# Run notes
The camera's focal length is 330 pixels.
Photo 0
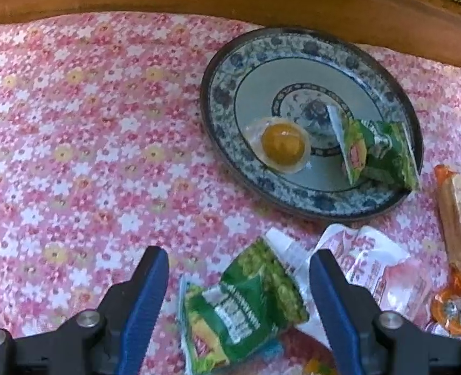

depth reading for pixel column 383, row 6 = 241 millimeters
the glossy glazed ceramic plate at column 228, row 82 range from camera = 237 millimeters
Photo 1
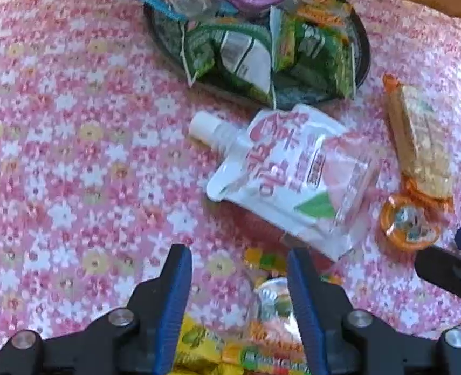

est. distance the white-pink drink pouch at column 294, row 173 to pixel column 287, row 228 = 26 millimeters
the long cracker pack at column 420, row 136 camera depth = 199 millimeters
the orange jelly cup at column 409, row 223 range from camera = 180 millimeters
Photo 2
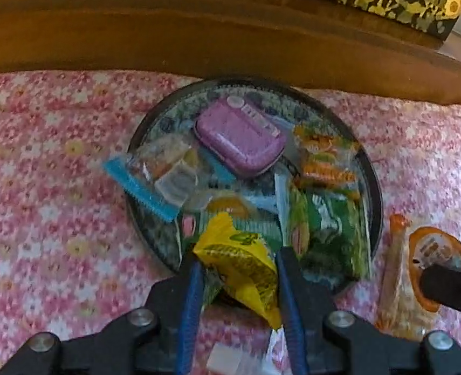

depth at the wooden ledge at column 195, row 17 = 199 millimeters
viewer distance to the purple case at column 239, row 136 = 217 millimeters
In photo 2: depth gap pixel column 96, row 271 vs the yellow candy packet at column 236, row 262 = 56 millimeters
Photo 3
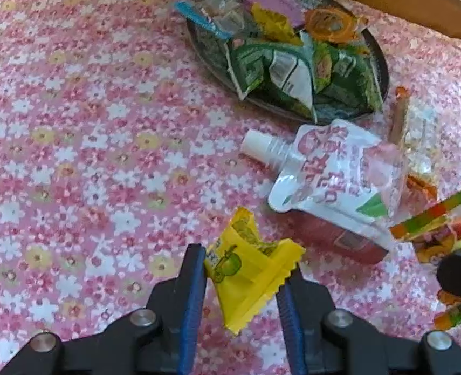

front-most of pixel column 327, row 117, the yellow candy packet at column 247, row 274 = the yellow candy packet at column 247, row 274
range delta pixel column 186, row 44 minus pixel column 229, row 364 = 85 millimeters
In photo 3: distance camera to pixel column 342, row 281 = 173 millimeters
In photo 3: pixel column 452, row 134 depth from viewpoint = 265 millimeters
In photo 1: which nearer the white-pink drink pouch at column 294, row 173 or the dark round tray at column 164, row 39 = the white-pink drink pouch
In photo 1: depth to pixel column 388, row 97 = 224 millimeters
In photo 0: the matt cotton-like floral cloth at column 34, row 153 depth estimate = 190 millimeters
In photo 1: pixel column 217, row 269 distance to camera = 155 millimeters
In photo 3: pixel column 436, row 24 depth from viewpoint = 324 millimeters
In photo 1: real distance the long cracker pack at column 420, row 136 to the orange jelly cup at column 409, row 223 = 63 millimeters
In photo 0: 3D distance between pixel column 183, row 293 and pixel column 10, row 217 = 112 millimeters
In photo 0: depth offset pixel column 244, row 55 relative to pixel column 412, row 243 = 46 millimeters
